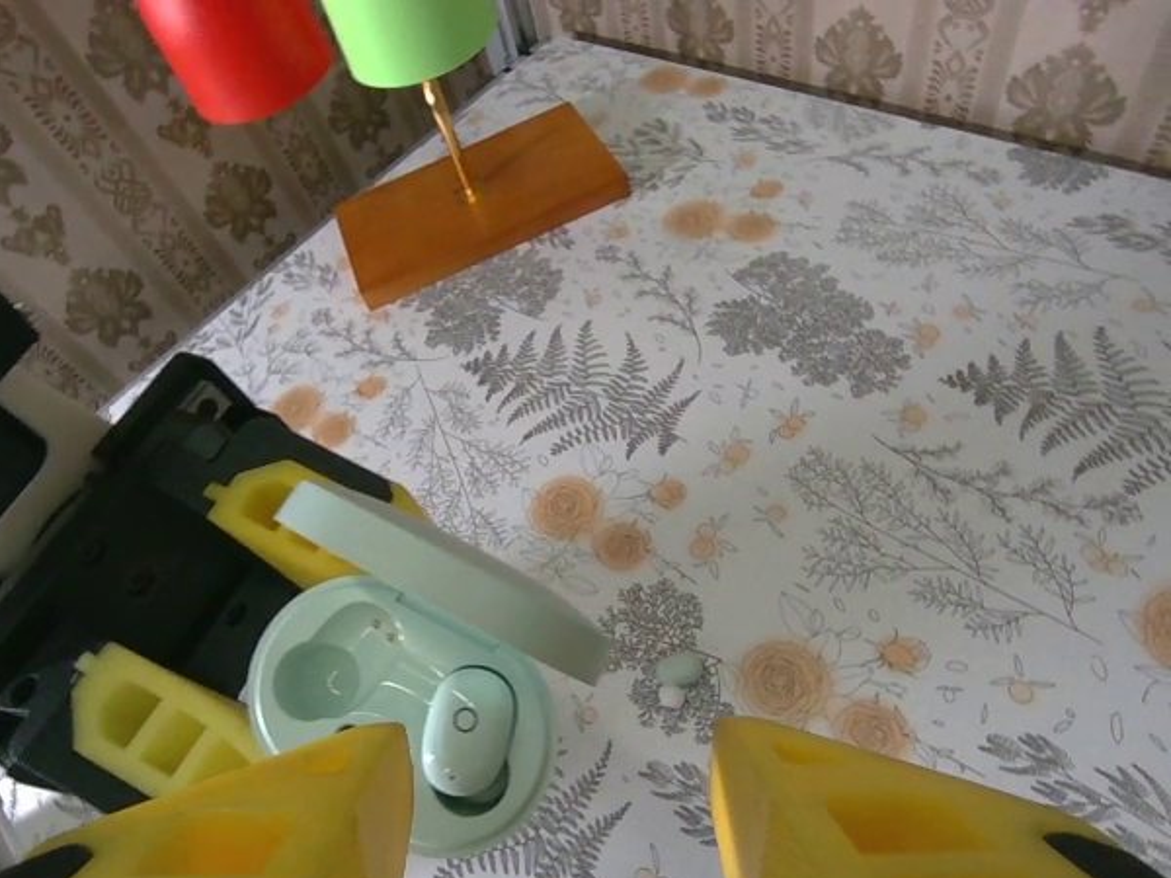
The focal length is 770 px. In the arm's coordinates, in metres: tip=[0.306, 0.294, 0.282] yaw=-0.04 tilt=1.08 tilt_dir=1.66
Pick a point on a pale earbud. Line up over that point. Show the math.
Pale earbud: at (471, 722)
Spot straight below the gripper: below the image
Error right in the image ≈ -0.023 m
Error up in the image ≈ 0.015 m
Image right, in the arm's axes = (cos(yaw), sin(yaw)) = (cos(-0.04), sin(-0.04)) = (0.999, -0.040)
Image up, in the arm's axes = (-sin(yaw), cos(yaw)) = (0.040, 0.999)
Move = error right × image right + error up × image up = -0.023 × (0.999, -0.040) + 0.015 × (0.040, 0.999) = (-0.022, 0.016) m
Goal = tip + move = (0.306, 0.294) + (-0.022, 0.016) = (0.284, 0.310) m
Distance to move = √((-0.022)² + 0.016²) = 0.027 m
Lined up before the move (within 0.02 m)? 0.027 ≥ 0.02, so no
